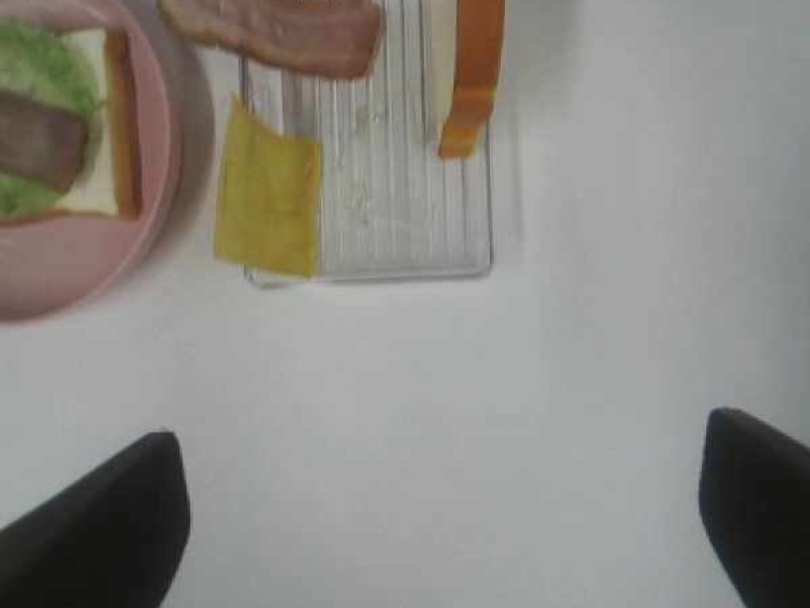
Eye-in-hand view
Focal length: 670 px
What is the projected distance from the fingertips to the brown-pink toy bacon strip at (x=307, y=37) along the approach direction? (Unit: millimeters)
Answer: 321 millimeters
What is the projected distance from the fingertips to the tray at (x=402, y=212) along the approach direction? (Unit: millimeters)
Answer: 288 millimeters
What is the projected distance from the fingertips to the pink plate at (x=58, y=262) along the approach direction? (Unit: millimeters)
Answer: 306 millimeters
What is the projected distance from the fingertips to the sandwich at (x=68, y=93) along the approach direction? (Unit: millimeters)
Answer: 309 millimeters
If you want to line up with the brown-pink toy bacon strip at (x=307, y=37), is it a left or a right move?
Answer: left
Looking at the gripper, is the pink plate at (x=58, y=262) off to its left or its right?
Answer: left
